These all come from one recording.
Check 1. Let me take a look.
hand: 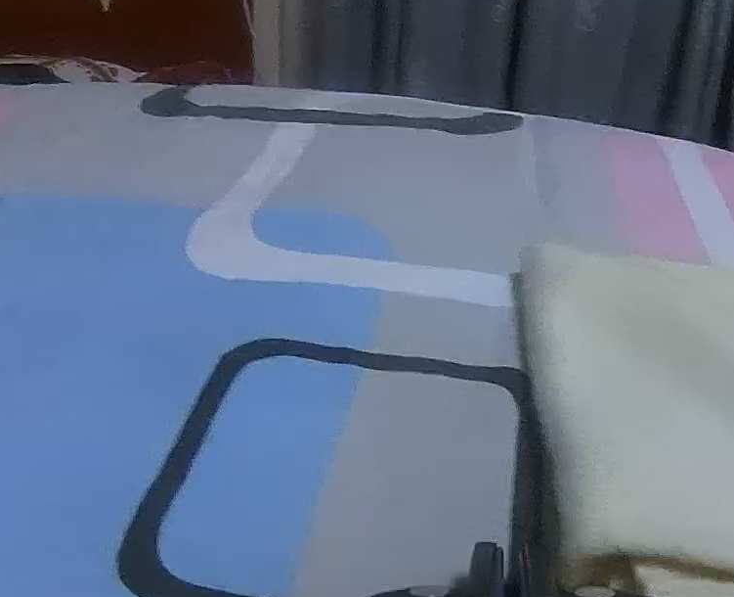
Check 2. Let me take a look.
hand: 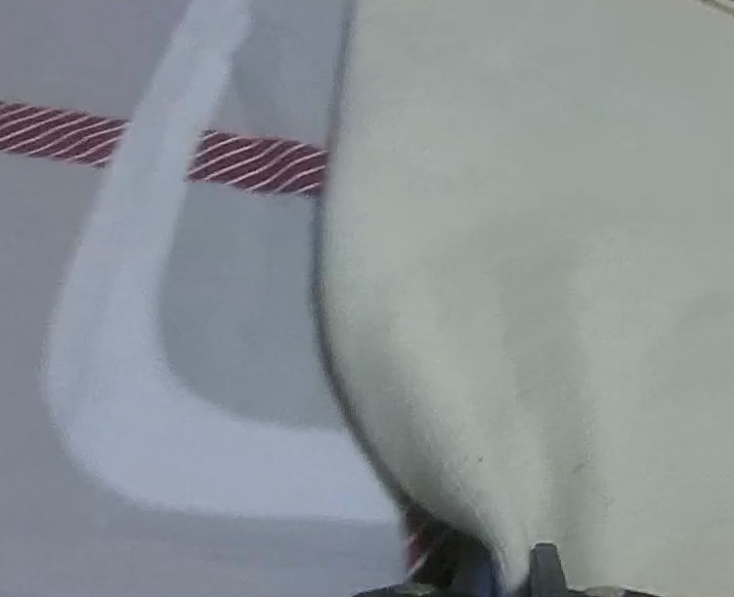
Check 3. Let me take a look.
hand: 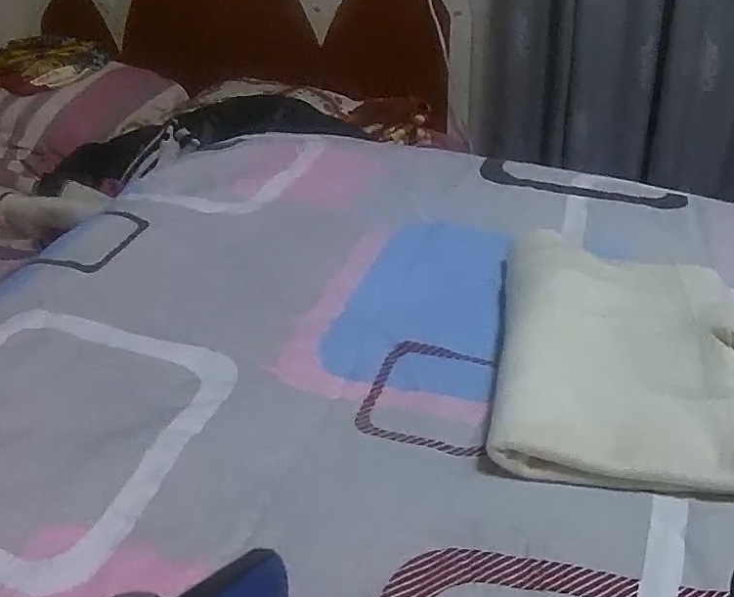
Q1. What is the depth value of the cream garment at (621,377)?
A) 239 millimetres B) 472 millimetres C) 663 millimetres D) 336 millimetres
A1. B) 472 millimetres

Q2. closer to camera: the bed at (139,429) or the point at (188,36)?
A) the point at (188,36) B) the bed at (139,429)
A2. B) the bed at (139,429)

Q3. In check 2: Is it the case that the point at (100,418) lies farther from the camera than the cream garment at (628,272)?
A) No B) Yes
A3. A) No

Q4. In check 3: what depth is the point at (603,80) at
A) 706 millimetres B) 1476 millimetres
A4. B) 1476 millimetres

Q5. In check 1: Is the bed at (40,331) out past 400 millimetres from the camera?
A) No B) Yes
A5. A) No

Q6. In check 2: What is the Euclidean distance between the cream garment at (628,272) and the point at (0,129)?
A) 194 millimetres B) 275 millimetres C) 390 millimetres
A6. A) 194 millimetres

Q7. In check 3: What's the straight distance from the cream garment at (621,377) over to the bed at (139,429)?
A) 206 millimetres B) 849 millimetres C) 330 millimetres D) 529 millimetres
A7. C) 330 millimetres

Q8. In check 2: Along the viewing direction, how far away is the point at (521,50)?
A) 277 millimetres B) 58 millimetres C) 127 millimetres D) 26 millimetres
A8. A) 277 millimetres

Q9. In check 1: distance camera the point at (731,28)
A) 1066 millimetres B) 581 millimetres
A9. A) 1066 millimetres

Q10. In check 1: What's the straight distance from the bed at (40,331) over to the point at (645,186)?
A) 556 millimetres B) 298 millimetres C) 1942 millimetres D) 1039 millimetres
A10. B) 298 millimetres

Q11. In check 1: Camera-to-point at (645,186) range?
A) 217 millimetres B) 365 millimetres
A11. B) 365 millimetres

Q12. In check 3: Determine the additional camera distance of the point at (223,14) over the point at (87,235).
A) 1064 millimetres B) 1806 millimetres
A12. A) 1064 millimetres

